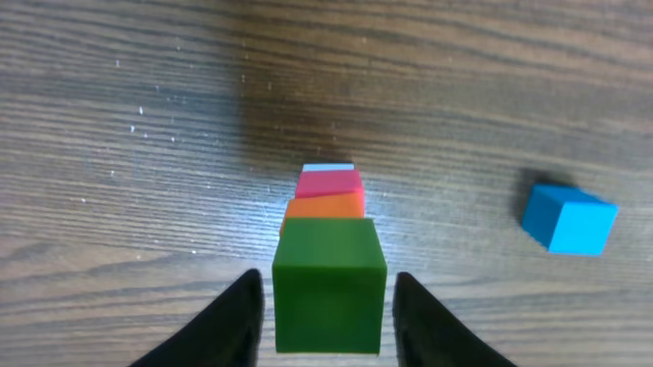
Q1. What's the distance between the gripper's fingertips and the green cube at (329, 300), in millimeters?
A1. approx 16 millimeters

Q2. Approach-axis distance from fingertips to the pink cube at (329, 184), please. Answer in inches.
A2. Estimated 1.7 inches.

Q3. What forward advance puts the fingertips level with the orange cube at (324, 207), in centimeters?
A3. About 2.3 centimeters, forward only.

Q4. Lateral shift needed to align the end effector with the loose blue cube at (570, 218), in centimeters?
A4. Roughly 11.1 centimeters right.

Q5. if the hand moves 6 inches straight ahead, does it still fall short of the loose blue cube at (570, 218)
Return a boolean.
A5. False

